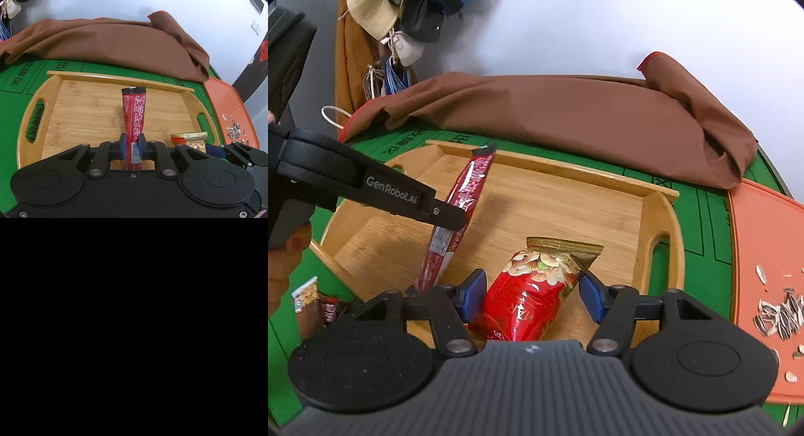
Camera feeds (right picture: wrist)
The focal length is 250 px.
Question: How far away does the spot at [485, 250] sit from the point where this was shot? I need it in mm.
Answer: about 229 millimetres

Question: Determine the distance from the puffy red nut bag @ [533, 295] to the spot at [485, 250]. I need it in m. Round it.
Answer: about 0.12 metres

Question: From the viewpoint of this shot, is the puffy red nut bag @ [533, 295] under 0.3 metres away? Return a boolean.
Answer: true

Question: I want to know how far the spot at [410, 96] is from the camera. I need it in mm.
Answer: about 428 millimetres

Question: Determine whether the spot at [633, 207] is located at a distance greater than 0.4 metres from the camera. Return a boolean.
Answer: false

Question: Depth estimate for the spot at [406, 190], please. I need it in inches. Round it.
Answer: about 5 inches

